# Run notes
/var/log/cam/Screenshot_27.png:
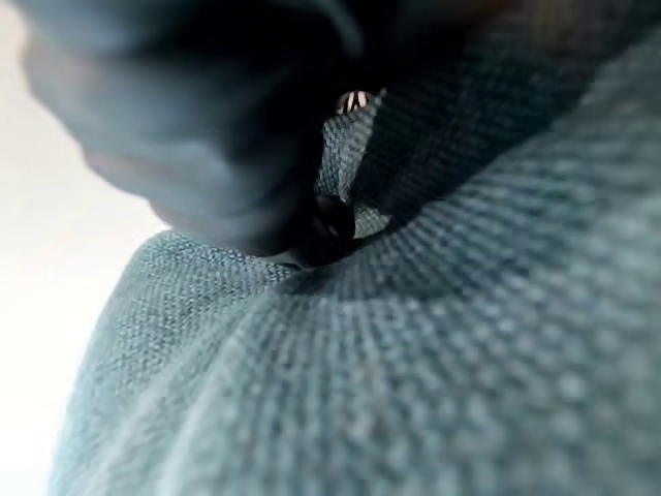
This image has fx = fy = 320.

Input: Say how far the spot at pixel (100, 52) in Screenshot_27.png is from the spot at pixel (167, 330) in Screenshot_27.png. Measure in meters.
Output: approximately 0.069 m
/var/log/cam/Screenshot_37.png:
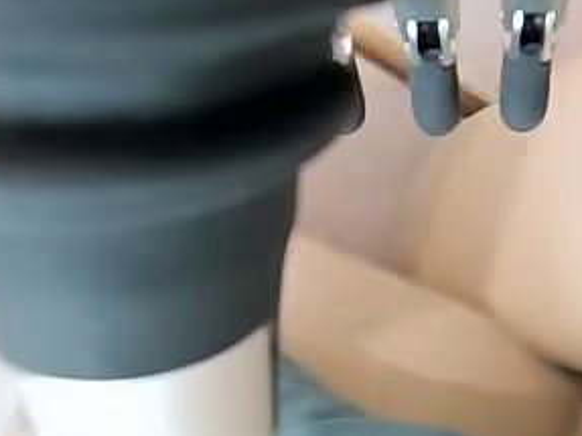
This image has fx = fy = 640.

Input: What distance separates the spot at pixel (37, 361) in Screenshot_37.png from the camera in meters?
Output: approximately 0.068 m
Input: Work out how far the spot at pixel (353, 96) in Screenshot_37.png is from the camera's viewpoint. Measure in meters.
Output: approximately 0.071 m
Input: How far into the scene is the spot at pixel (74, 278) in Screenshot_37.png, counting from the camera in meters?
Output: approximately 0.061 m
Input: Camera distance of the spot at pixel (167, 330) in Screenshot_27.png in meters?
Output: approximately 0.091 m
